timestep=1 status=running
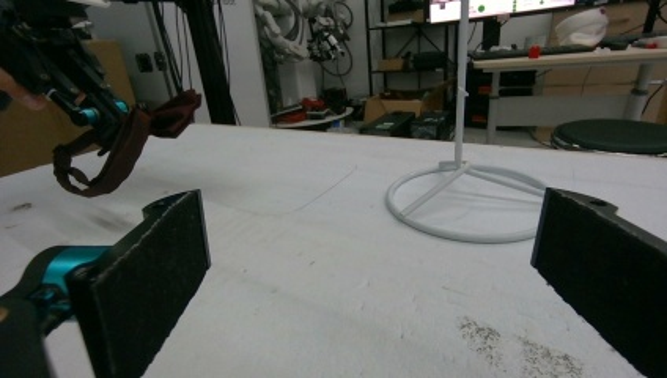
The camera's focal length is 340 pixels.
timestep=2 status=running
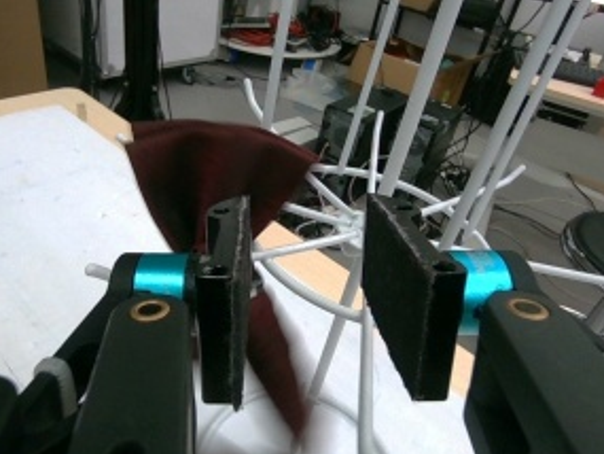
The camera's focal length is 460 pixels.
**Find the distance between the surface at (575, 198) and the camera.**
2221mm

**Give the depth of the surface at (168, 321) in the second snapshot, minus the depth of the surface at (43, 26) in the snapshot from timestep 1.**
-244mm

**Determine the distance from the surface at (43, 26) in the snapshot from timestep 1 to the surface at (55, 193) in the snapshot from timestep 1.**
192mm

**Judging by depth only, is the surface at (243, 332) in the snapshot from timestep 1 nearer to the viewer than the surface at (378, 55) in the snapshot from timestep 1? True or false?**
True

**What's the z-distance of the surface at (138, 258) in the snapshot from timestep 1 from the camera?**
62mm

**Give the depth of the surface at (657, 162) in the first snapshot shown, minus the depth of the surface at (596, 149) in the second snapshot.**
-1289mm

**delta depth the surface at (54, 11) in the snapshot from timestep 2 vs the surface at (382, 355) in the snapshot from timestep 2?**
1736mm

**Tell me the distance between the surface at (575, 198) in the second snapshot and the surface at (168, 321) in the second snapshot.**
2504mm

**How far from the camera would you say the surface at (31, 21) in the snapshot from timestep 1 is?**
297mm

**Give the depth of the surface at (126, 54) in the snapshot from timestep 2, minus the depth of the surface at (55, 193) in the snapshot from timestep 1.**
1009mm

